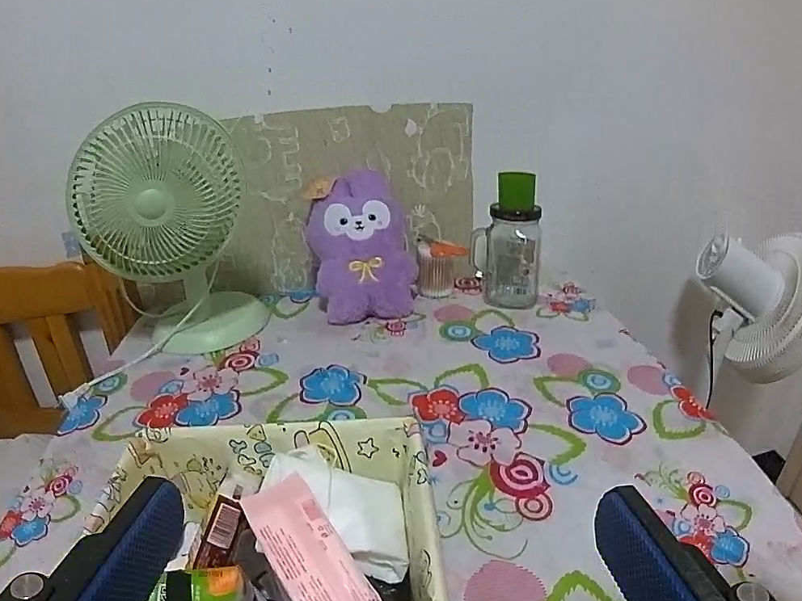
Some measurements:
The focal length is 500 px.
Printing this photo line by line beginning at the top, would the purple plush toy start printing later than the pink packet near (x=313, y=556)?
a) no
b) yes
a)
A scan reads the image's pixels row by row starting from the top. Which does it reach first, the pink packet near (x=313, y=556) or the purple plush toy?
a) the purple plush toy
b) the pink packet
a)
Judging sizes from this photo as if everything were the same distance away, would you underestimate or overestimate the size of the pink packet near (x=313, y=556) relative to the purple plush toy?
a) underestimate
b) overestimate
b)
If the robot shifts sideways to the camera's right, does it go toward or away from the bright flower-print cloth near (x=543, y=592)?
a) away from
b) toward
b)
